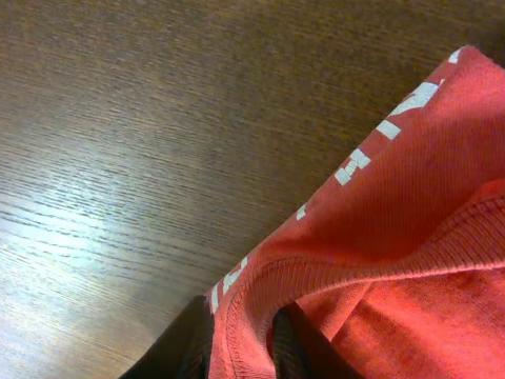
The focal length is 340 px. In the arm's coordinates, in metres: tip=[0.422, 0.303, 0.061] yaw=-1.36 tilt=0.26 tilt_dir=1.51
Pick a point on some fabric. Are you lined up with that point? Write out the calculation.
Fabric: pixel (423, 258)
Where the gripper would land: (248, 291)
Gap right in the picture ≈ 0.044 m
Gap up in the picture ≈ 0.021 m
Picture right, in the arm's axes = (cos(yaw), sin(yaw)) = (cos(-1.36), sin(-1.36)) = (0.209, -0.978)
Picture up, in the arm's axes = (-sin(yaw), cos(yaw)) = (0.978, 0.209)
Move = gap right * picture right + gap up * picture up = 0.044 * (0.209, -0.978) + 0.021 * (0.978, 0.209) = (0.030, -0.039) m
New position = tip + move = (0.422, 0.303) + (0.030, -0.039) = (0.452, 0.264) m
Length of the move = sqrt(0.030^2 + (-0.039)^2) = 0.049 m
Lined up (within 0.02 m)? 0.049 >= 0.02, so no
